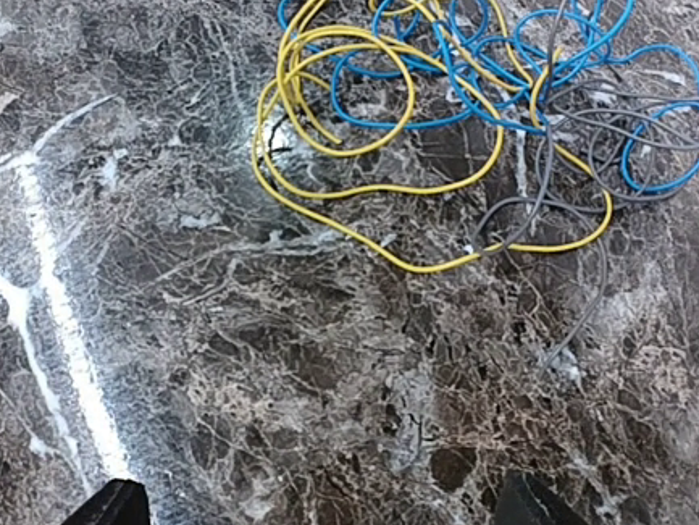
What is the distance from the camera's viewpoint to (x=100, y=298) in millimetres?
197

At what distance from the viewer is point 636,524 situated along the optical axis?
173mm

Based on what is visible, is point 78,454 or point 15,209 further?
point 15,209

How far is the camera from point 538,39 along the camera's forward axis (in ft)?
0.756

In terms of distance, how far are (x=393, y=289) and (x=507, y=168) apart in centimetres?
6.8

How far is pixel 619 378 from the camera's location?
18.9 centimetres

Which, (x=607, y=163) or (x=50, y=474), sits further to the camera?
(x=607, y=163)

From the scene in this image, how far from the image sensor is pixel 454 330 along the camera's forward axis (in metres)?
0.195

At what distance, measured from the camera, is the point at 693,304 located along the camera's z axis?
19.6cm

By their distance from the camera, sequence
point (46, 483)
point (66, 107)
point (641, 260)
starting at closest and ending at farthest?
1. point (46, 483)
2. point (641, 260)
3. point (66, 107)

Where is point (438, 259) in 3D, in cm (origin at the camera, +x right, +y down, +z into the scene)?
(3.3, -0.1, 20.2)

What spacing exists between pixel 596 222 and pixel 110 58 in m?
0.225

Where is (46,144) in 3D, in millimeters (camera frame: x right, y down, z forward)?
(-135, -51, 216)

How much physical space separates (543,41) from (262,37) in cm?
12.8

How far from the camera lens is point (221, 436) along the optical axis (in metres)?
0.184

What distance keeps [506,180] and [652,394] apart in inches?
4.03

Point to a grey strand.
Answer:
[602, 273]

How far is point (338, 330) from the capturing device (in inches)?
7.67
